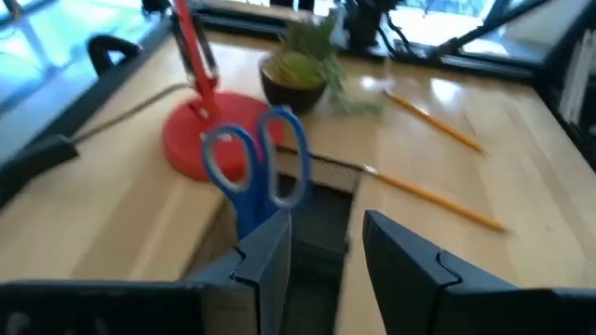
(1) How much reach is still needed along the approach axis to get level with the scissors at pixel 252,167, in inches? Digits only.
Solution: 3.9
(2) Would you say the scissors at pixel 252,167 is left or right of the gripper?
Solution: left
